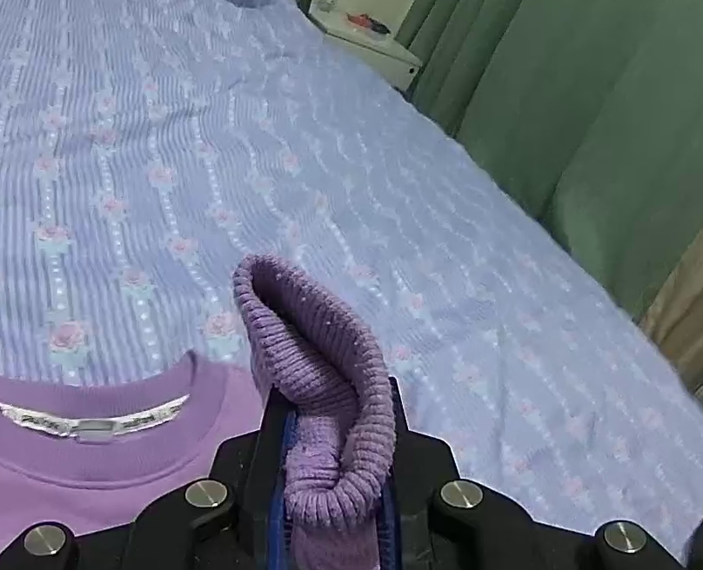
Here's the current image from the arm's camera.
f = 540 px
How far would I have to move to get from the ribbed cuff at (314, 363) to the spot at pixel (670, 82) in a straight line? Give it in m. 1.548 metres
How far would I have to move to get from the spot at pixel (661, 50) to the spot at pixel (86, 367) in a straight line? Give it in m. 1.580 metres
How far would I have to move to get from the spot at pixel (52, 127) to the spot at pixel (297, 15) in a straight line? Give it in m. 0.922 metres
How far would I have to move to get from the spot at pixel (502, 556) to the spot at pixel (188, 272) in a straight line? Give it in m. 0.326 metres
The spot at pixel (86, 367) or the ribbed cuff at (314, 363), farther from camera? The farther one is the spot at pixel (86, 367).
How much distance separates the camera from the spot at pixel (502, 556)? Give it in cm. That's 6.3 centimetres.
